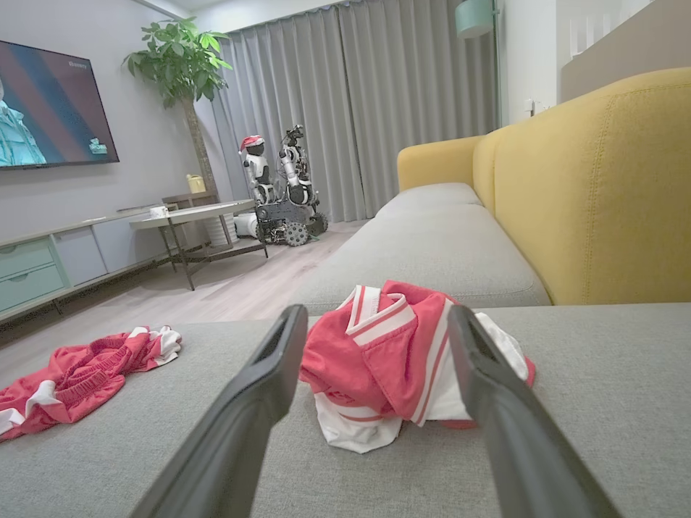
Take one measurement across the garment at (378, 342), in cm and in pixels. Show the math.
Real span ≈ 12.7 cm
Edges: (371, 287), (391, 441)
Span in the image = √((391 - 371)² + (441 - 287)²) = 155 px
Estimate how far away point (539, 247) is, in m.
0.784
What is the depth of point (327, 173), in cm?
388.3
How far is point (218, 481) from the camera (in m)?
0.060
